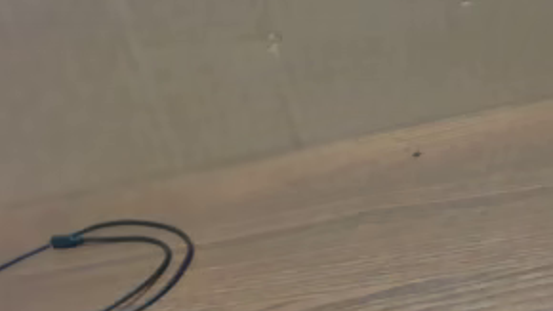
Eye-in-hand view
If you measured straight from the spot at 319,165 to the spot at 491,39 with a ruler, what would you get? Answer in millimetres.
They're about 206 mm apart.

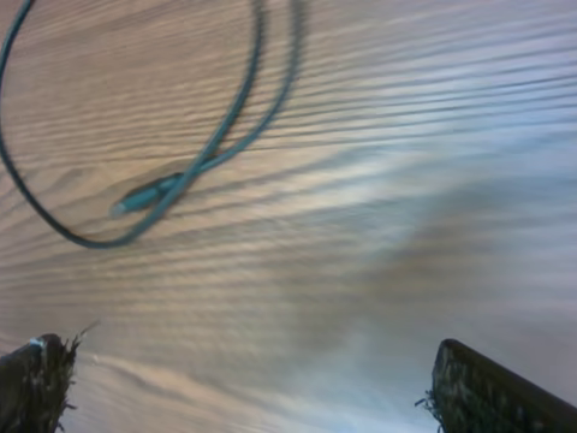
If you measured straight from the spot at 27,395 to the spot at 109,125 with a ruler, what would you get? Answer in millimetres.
They're about 194 mm apart.

